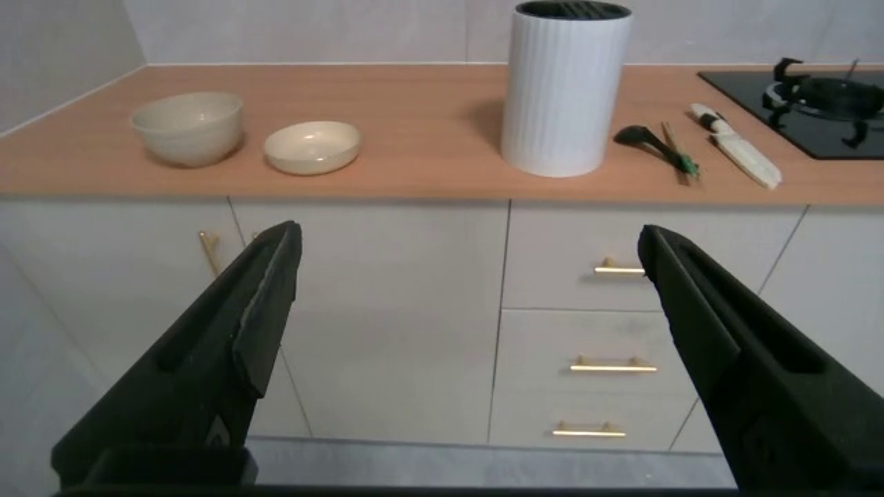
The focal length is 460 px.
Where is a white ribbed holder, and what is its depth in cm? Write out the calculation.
Location: (568, 86)
Edge pixels: (509, 83), (616, 93)
Size in pixels = sqrt((616 - 509)^2 + (93 - 83)^2) = 107 px
Physical size: about 11.7 cm
Distance from the camera = focal length * physical size / size in pixels = 460 * 11.7 / 107 = 50.3 cm
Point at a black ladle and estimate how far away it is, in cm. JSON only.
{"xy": [638, 135], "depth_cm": 58.9}
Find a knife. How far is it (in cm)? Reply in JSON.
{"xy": [735, 144], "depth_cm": 58.8}
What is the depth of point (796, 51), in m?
0.91
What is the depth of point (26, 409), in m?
0.73
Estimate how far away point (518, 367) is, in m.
0.73
